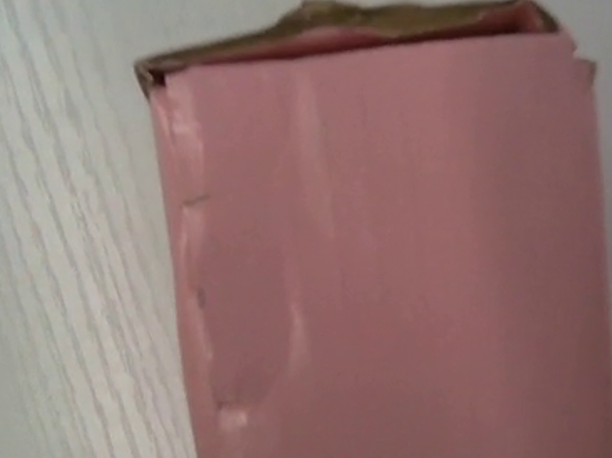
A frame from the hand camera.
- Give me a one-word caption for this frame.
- Box
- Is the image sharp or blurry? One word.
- Blurry
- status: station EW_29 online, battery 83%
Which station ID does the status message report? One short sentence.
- The status message reports station EW_29.
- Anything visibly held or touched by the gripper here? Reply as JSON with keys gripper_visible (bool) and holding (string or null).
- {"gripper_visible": false, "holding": null}
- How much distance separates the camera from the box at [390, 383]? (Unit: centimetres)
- I'd estimate 6.3 cm.
